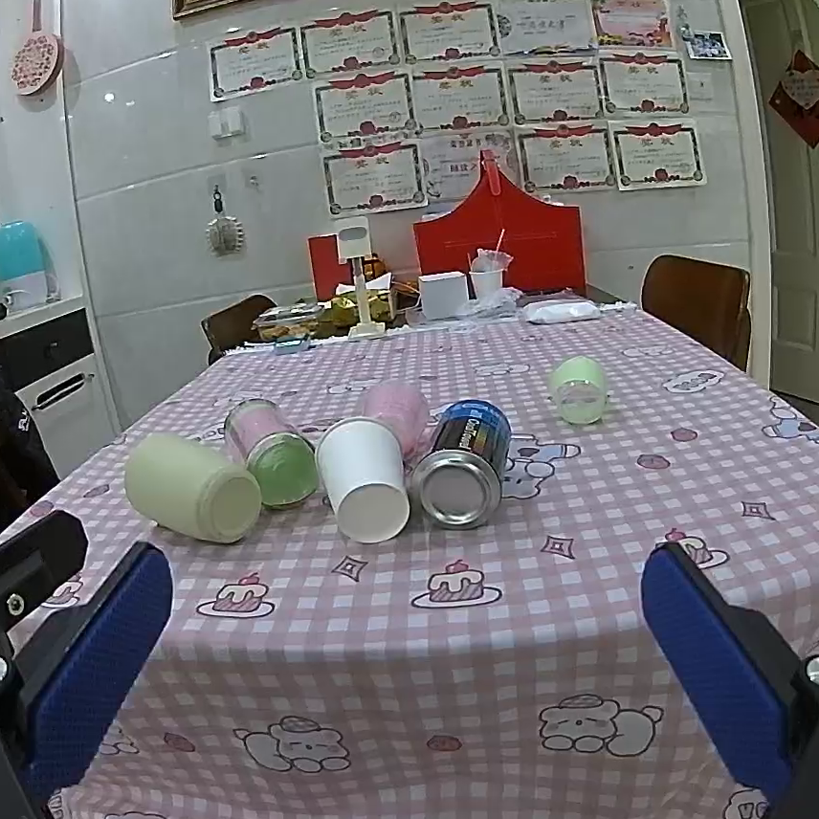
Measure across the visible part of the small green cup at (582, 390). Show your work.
True size ≈ 6.0 cm
Opposite edges: (550, 398), (607, 385)
Apparent size = √((607 − 550)² + (398 − 385)²) = 58 px
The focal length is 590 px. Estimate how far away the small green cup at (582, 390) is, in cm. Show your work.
Depth = focal length × true size / apparent size = 590 × 6.0 / 58 = 61.0 cm
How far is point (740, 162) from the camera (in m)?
1.50
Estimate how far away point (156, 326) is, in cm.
175.2
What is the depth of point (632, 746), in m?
0.31
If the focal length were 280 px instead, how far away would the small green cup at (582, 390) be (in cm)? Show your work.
Depth = focal length × true size / apparent size = 280 × 6.0 / 58 = 29.0 cm
